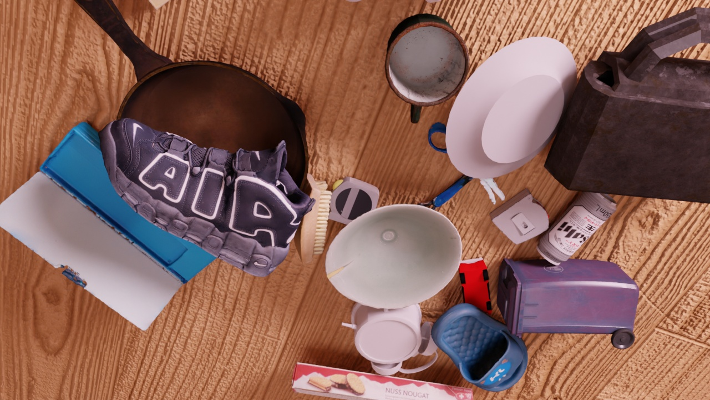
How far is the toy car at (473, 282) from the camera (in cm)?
72.3
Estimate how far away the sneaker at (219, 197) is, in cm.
56.9
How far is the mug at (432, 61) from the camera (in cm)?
55.5
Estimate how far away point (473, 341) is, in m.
0.708
